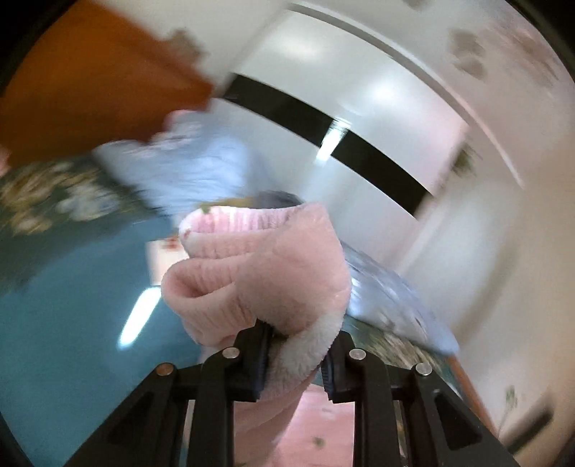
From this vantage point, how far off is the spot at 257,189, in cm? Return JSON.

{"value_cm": 103.1}

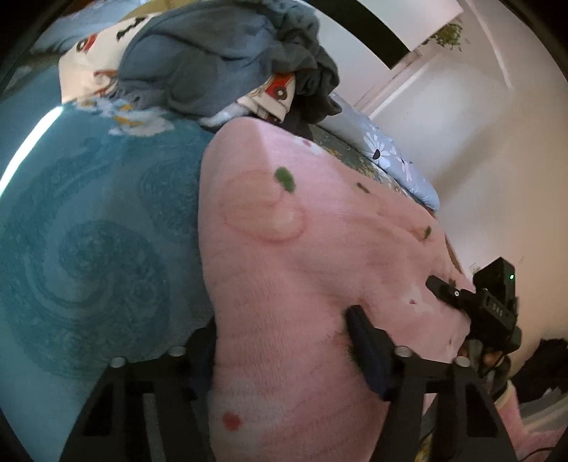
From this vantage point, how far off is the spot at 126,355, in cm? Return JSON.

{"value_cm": 7.9}

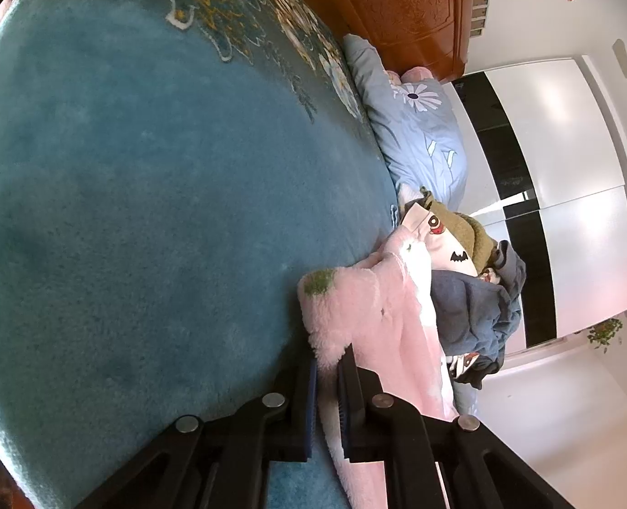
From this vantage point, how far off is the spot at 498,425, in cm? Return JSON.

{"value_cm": 203.5}

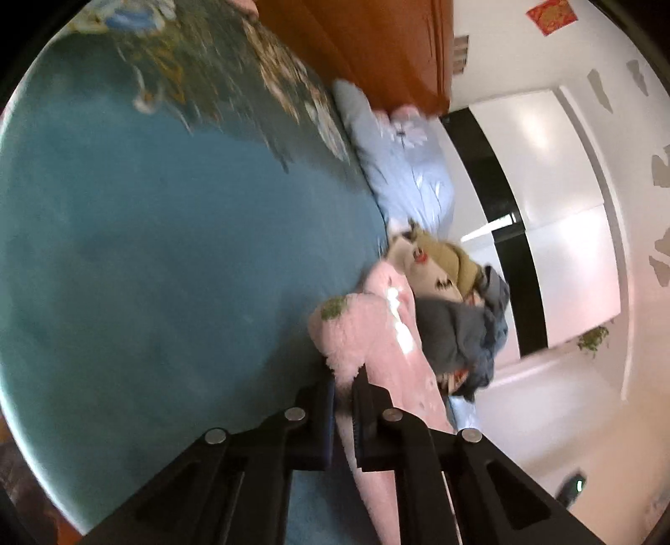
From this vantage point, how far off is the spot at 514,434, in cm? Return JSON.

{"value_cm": 206.0}

